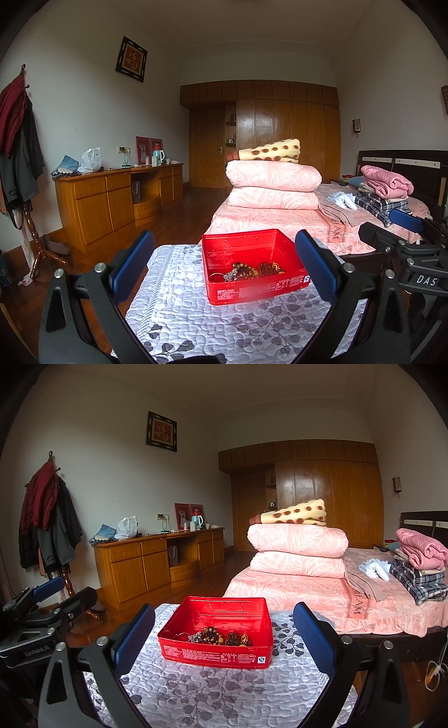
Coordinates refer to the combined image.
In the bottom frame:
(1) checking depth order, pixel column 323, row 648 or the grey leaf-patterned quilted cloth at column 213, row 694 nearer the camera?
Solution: That's pixel column 323, row 648.
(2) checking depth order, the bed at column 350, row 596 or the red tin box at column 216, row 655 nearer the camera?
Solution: That's the red tin box.
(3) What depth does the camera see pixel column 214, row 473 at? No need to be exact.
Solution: 367 centimeters, roughly.
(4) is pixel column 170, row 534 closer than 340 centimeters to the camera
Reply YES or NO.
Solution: YES
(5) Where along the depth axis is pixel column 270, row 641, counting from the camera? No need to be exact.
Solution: Roughly 33 centimeters.
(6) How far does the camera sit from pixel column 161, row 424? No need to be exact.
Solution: 214 centimeters, roughly.
